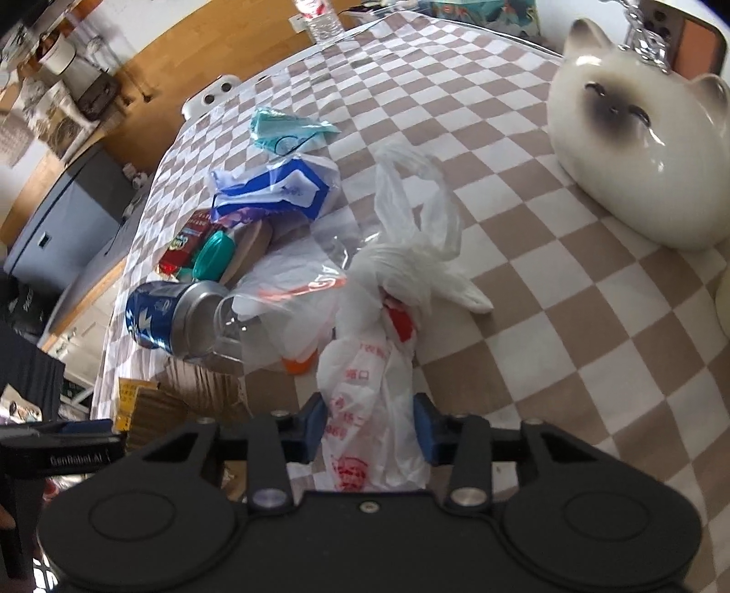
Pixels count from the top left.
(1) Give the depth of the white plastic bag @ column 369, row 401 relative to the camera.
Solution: 12.3 cm
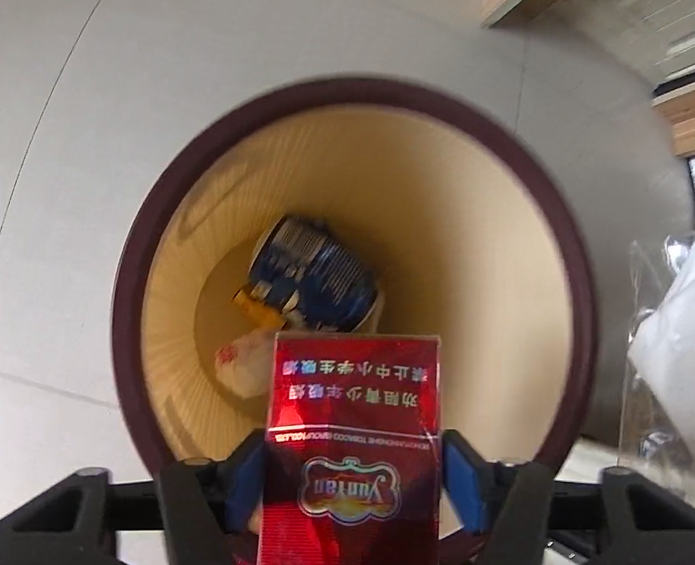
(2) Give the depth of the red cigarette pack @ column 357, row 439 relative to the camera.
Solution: 13.1 cm
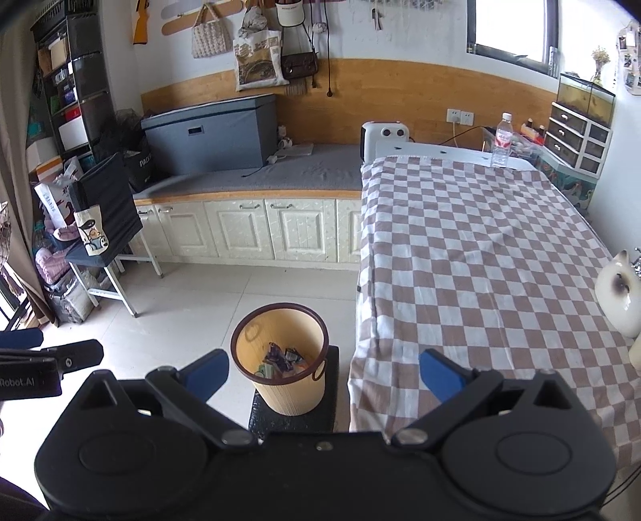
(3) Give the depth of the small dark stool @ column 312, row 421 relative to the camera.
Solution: 80.0 cm
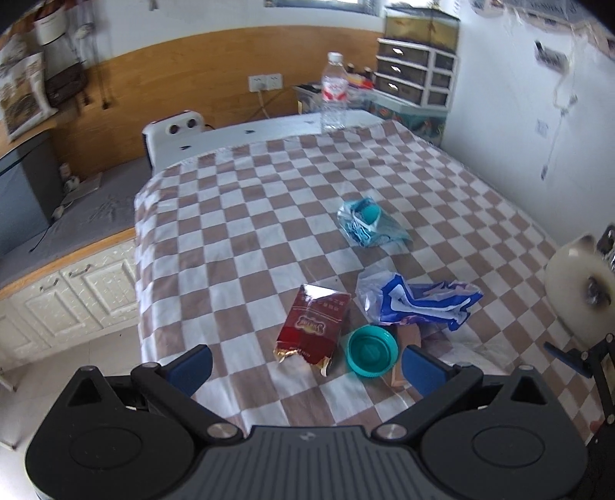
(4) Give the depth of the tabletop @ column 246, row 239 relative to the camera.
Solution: 38.4 cm
